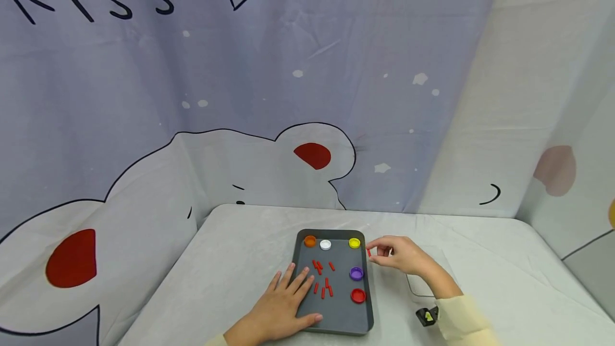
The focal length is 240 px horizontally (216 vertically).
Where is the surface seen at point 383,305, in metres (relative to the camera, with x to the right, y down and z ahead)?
(0.162, 0.323, 0.524)

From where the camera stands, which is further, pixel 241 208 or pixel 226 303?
pixel 241 208

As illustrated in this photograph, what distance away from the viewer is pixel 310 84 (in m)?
0.549

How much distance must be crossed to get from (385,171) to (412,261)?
1.004 feet

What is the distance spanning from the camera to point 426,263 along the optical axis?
44.2 centimetres

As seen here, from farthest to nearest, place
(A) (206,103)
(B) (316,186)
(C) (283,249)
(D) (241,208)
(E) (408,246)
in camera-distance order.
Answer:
(D) (241,208), (B) (316,186), (C) (283,249), (A) (206,103), (E) (408,246)

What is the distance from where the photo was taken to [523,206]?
28.03 inches

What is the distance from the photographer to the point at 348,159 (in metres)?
0.651

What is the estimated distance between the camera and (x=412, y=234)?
27.13 inches

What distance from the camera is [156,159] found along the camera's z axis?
0.598m

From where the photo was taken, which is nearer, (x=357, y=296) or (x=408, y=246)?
(x=408, y=246)

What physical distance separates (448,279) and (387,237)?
0.131 m

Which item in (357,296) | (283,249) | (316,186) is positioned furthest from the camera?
(316,186)

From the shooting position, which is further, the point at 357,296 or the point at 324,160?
the point at 324,160

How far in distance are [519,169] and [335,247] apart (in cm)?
55.8

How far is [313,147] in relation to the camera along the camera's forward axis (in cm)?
66.0

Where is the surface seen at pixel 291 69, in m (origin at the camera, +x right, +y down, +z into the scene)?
(-0.045, -0.261, 0.533)

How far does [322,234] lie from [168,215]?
0.431m

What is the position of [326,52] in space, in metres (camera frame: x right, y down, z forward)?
(0.034, -0.288, 0.504)

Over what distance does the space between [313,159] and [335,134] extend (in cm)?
10.9

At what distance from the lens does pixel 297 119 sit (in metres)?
0.613

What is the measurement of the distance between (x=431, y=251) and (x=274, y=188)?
1.595 ft

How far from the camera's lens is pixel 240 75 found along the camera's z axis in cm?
55.4
